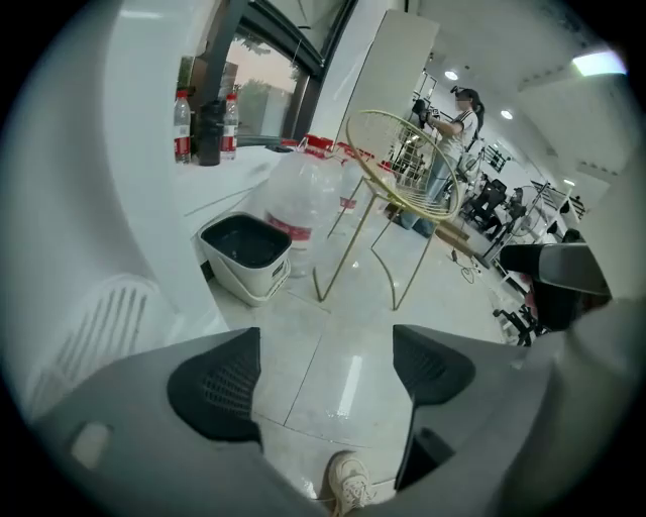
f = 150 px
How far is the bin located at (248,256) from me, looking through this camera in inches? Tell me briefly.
About 18.0 in.
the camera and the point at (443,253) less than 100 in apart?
Yes
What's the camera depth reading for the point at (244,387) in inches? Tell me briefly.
2.3 in or so.
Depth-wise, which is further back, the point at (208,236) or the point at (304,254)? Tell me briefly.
The point at (304,254), it's more distant.
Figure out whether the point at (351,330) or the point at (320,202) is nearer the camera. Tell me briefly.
The closer one is the point at (320,202).
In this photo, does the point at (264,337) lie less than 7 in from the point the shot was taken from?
No
